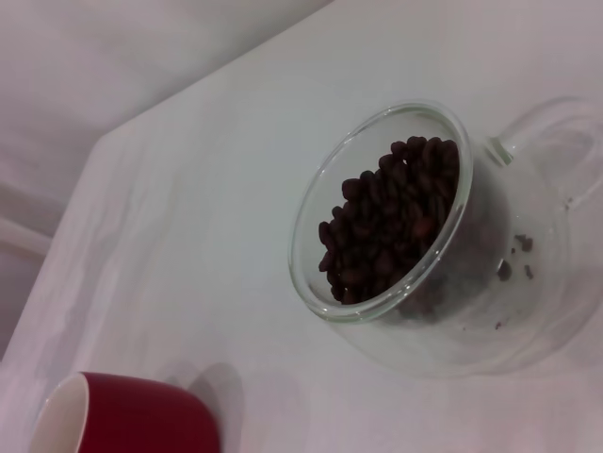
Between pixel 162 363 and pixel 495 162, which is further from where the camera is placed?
pixel 162 363

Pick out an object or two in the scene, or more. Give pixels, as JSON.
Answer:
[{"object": "shallow clear saucer", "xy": [537, 282]}]

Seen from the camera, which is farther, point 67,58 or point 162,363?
point 67,58

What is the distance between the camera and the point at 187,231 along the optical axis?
479mm

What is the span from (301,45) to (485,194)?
31.6 cm

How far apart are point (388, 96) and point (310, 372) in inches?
6.53

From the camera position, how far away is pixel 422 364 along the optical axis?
9.45 inches

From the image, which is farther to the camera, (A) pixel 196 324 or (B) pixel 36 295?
(B) pixel 36 295

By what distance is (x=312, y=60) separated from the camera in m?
0.44

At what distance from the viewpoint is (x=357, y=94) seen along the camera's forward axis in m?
0.37

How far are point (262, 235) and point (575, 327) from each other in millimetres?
225

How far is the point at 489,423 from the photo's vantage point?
21.0 centimetres

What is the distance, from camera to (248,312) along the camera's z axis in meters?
0.36

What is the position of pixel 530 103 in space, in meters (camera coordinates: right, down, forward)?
(0.099, -0.055, 0.256)

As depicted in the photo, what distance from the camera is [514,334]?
0.21 m

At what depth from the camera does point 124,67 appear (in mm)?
657

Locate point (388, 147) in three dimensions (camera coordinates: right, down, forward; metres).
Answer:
(0.032, -0.032, 0.225)

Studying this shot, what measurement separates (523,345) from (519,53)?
143 millimetres
